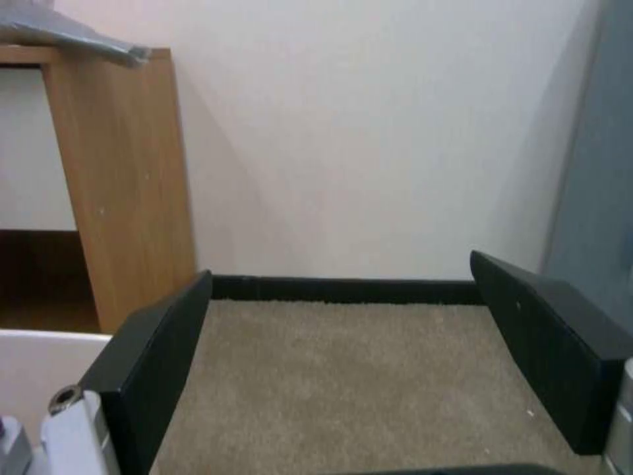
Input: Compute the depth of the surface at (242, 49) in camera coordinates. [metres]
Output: 0.646 metres
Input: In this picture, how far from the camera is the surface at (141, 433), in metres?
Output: 0.077 metres
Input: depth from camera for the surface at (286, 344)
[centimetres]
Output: 69.9 centimetres
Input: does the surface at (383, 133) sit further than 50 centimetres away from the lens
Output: yes
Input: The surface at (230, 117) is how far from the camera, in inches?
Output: 27.0 inches
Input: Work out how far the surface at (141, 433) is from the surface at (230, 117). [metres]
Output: 0.668 metres
